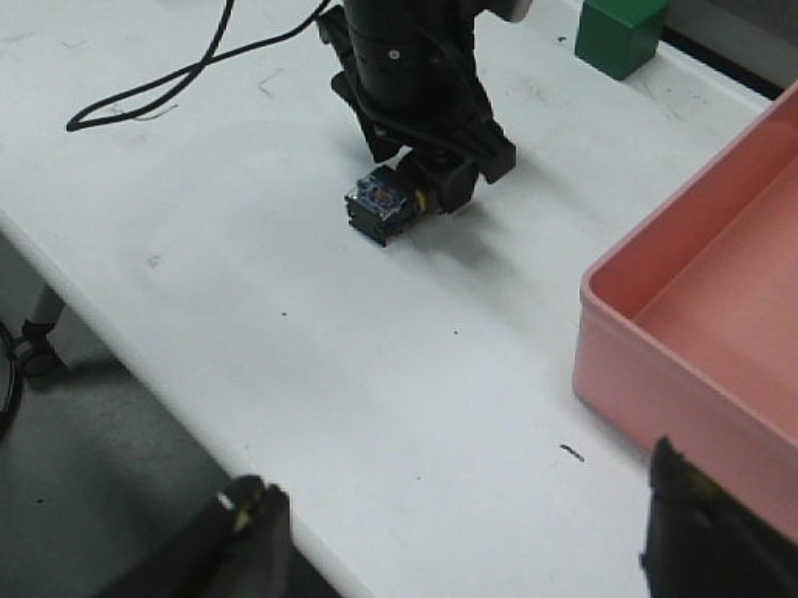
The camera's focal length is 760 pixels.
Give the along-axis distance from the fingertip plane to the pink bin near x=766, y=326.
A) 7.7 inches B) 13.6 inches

B) 13.6 inches

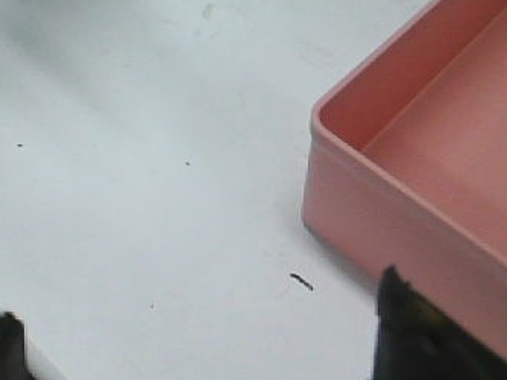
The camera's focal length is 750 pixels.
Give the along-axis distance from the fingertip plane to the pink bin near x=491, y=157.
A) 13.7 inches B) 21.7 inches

A) 13.7 inches

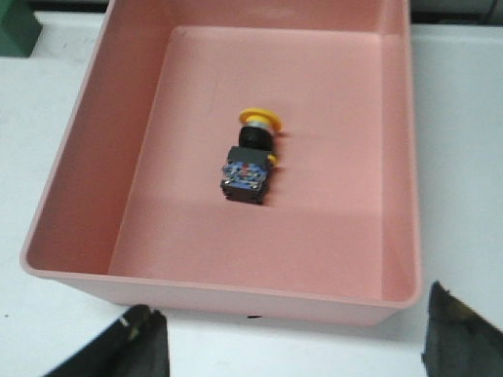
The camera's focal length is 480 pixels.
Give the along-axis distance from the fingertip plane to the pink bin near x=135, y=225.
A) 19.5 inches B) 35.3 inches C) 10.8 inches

C) 10.8 inches

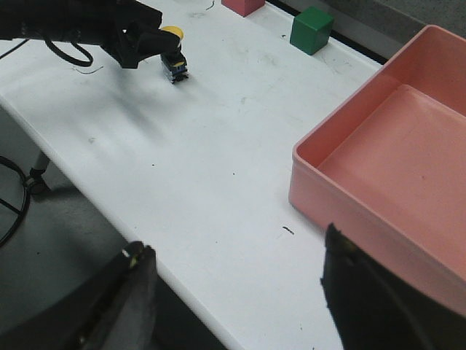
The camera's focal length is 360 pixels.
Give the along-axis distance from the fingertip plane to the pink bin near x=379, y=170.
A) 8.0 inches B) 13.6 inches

B) 13.6 inches

